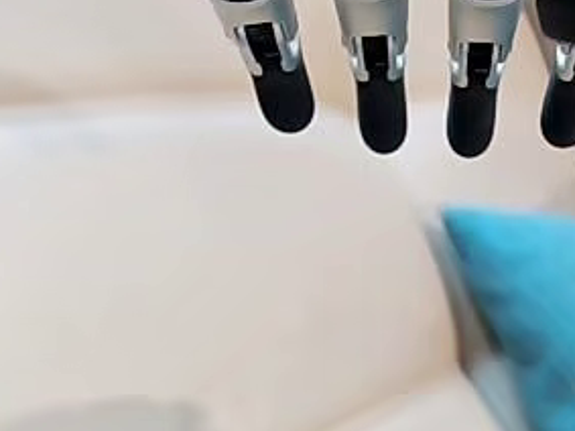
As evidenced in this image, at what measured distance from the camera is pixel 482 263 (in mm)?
410

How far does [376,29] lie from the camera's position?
6.33 inches

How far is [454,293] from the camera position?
0.40 metres

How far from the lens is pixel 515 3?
0.14 m
